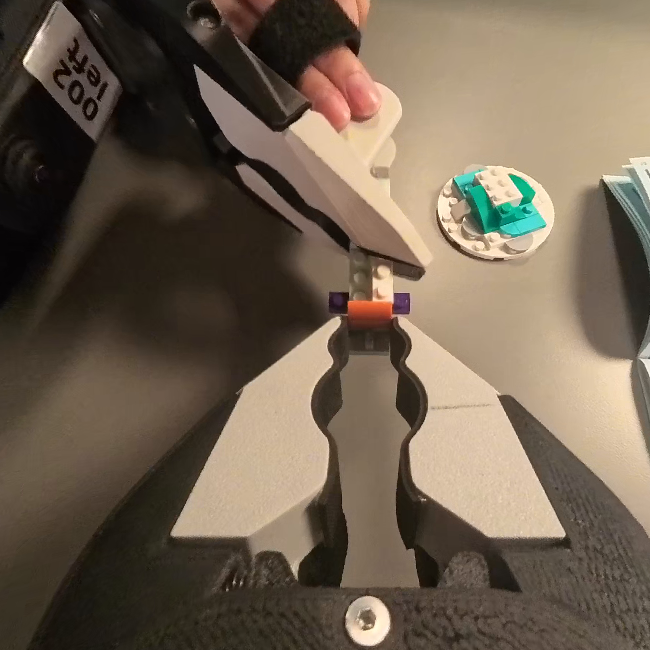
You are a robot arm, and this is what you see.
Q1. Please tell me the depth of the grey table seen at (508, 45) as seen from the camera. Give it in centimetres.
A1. ~27.8 centimeters

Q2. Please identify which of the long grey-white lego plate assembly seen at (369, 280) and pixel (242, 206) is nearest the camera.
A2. The long grey-white lego plate assembly seen at (369, 280)

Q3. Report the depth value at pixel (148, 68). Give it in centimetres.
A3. ~16.7 centimeters

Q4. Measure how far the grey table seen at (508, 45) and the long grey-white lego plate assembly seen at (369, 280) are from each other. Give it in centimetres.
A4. ~25.0 centimeters

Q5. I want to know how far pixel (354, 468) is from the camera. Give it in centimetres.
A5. ~16.1 centimeters

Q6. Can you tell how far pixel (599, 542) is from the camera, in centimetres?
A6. ~5.5 centimeters

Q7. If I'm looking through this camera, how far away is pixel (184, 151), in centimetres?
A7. ~26.3 centimeters

